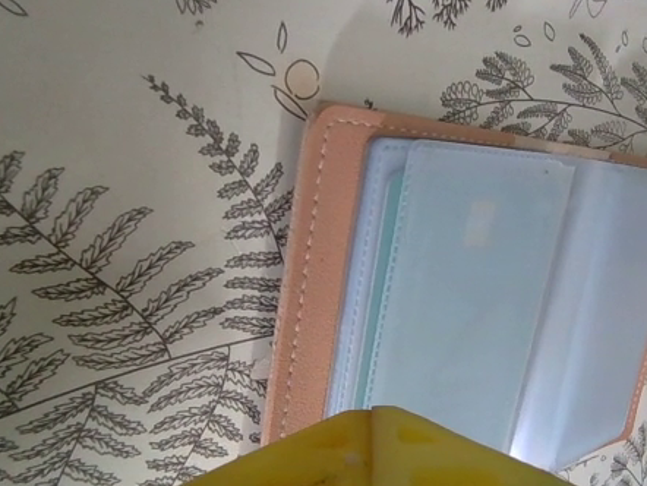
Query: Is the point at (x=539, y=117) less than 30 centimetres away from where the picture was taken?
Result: Yes.
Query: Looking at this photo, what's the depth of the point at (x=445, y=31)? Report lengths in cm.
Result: ~12.1 centimetres.
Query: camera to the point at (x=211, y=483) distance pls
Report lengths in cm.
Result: ~7.1 centimetres.
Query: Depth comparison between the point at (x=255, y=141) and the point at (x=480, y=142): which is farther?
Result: The point at (x=480, y=142).
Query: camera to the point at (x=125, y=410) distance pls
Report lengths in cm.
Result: ~10.6 centimetres.
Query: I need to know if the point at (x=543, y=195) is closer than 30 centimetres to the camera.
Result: Yes.
